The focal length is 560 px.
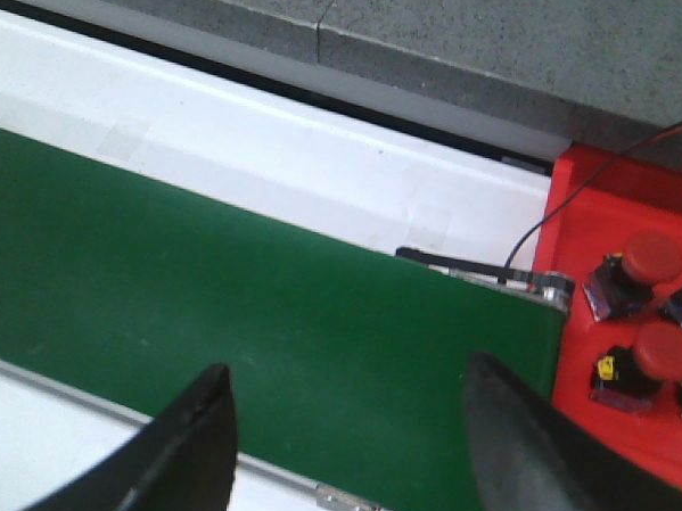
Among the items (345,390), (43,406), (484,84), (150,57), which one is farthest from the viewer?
(150,57)

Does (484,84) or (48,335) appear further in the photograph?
(484,84)

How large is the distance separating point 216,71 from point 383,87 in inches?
6.58

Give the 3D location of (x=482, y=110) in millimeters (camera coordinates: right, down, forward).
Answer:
(112, -115, 445)

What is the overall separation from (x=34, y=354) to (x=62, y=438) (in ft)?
0.258

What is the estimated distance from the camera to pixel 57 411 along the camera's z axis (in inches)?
15.07

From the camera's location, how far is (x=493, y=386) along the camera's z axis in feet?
0.319

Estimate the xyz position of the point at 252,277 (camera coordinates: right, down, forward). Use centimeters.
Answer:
(-5.7, 1.4, 35.8)

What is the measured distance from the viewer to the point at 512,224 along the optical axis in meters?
0.463

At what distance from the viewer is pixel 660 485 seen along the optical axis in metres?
0.069

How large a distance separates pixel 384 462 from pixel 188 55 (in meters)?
0.422

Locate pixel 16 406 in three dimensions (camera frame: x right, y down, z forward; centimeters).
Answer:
(-21.8, 10.2, 38.3)

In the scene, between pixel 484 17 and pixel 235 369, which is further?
pixel 484 17

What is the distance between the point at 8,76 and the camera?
527mm

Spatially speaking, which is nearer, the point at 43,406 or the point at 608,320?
the point at 43,406

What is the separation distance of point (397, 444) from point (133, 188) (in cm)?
24.2

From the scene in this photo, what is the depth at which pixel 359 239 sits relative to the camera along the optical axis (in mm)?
450

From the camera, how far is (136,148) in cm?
48.8

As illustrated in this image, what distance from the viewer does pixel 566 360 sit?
40.8cm

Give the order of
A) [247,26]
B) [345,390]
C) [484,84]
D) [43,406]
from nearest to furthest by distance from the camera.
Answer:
1. [345,390]
2. [43,406]
3. [484,84]
4. [247,26]

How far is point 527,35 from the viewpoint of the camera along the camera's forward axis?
0.437 m

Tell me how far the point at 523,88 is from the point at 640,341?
0.641 feet

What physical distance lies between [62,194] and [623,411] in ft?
1.352
